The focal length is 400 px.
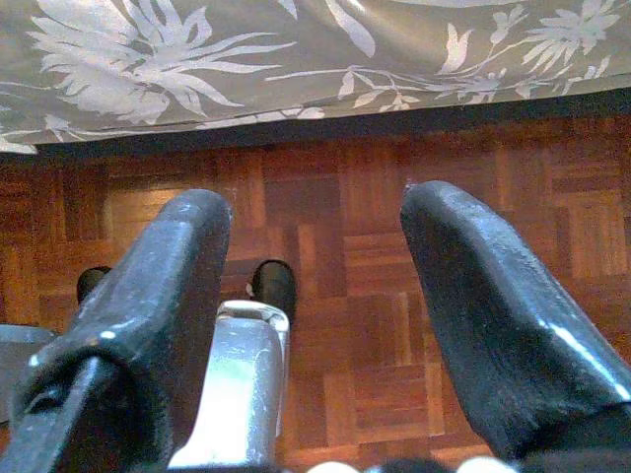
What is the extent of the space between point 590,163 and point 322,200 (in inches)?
19.91

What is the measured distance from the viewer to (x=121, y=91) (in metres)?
0.39

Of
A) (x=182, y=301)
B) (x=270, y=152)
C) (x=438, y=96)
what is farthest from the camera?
(x=270, y=152)

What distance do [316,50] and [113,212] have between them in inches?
18.33

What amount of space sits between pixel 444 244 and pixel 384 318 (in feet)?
2.12

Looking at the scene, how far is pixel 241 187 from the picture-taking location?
683 mm

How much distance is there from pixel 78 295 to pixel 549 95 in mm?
778

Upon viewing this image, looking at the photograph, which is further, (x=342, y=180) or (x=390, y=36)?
(x=342, y=180)

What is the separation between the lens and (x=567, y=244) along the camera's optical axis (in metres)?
0.73

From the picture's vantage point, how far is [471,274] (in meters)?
0.07

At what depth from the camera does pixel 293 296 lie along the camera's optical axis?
65.8 cm

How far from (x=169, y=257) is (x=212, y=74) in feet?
1.21

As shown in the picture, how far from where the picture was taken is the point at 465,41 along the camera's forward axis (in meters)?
0.39

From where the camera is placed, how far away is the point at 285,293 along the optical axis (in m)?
0.64

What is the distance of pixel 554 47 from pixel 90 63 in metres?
0.47

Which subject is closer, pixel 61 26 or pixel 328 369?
pixel 61 26

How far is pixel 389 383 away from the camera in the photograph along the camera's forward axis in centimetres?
70.2

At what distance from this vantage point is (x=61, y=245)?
2.160 feet

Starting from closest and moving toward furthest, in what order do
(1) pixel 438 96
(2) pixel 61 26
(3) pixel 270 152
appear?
1. (2) pixel 61 26
2. (1) pixel 438 96
3. (3) pixel 270 152

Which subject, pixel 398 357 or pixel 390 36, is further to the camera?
pixel 398 357

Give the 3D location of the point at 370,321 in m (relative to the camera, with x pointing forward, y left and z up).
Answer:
(0.699, -0.103, -0.157)

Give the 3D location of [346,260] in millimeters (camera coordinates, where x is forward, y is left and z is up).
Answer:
(694, -60, -49)

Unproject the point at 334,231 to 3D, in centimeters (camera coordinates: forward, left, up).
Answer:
(69.2, -3.9, 0.3)
